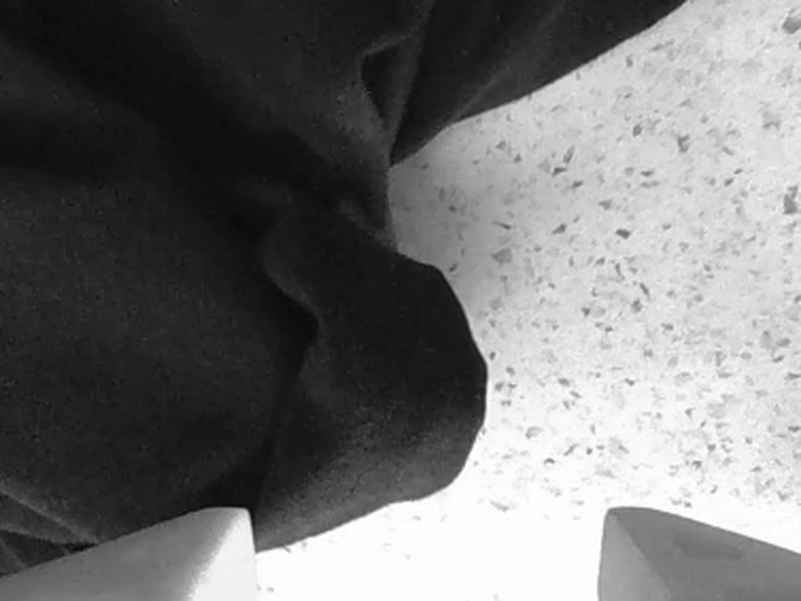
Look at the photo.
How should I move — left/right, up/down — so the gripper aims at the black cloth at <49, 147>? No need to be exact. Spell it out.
left seven centimetres, then up two centimetres

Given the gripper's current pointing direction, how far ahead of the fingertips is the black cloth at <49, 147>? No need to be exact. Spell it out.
nine centimetres

